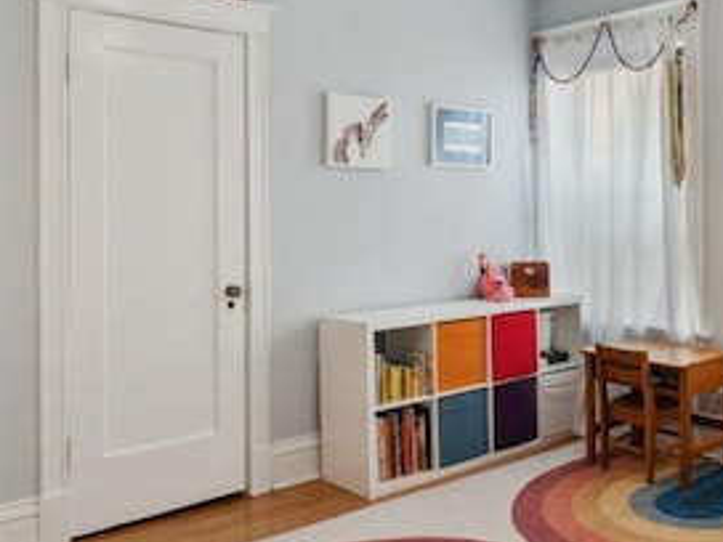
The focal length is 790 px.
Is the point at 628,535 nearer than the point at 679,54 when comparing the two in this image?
Yes

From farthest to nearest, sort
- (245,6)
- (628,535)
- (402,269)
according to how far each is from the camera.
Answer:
1. (402,269)
2. (245,6)
3. (628,535)

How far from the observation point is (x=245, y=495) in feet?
12.4

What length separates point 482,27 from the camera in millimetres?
4489

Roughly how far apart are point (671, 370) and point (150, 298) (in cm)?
234

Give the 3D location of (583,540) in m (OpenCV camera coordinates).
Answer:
(0.87, 1.04, 3.05)

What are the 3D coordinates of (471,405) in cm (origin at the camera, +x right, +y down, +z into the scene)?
(56, 66, 393)

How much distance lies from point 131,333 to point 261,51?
1.36 meters

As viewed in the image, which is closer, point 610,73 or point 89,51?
point 89,51

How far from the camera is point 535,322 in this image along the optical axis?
4.15 meters

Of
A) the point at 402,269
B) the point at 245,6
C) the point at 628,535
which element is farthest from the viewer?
the point at 402,269

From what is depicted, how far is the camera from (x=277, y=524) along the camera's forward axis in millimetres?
3435

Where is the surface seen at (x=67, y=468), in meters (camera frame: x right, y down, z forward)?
(-1.10, 0.76, 3.36)

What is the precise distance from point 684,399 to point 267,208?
2.08 meters

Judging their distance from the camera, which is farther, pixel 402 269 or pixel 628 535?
pixel 402 269

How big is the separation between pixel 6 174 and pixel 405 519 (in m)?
2.06

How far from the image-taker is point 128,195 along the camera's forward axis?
3.43m

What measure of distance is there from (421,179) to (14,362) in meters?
2.09

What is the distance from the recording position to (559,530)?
3165 millimetres

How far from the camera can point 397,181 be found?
4.22m

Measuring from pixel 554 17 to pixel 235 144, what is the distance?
7.12 ft

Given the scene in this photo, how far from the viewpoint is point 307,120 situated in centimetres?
388

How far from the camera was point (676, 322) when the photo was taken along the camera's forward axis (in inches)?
155
